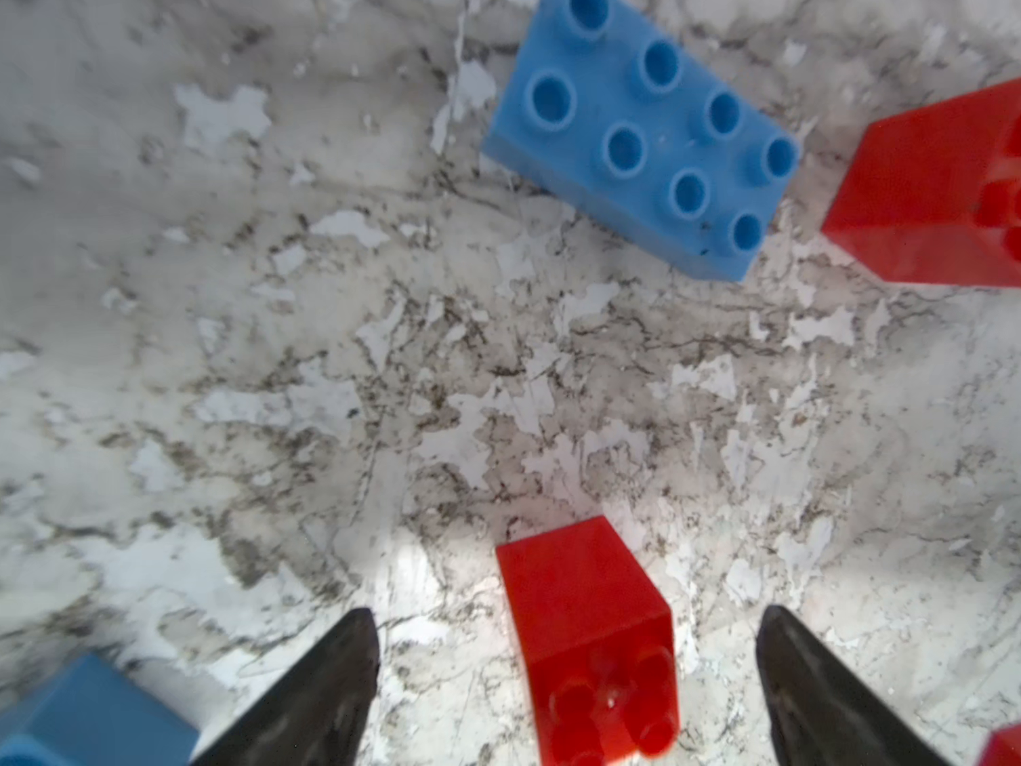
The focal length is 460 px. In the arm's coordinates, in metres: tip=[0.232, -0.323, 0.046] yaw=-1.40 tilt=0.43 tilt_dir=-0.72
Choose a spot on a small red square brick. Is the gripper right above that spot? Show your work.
Small red square brick: pixel (589, 628)
Spot straight below the gripper: (553, 614)
Gap right in the image ≈ 0.007 m
Gap up in the image ≈ -0.001 m
Image right, in the arm's axes = (cos(yaw), sin(yaw)) = (cos(-1.40), sin(-1.40)) = (0.170, -0.985)
Image up, in the arm's axes = (-sin(yaw), cos(yaw)) = (0.985, 0.170)
Move = gap right × image right + gap up × image up = 0.007 × (0.170, -0.985) + (-0.001) × (0.985, 0.170) = (0.000, -0.007) m
Target = tip + move = (0.232, -0.323) + (0.000, -0.007) = (0.232, -0.330) m
Distance to move = √(0.000² + (-0.007)²) = 0.007 m
Lined up (within 0.02 m)? 0.007 < 0.02, so yes
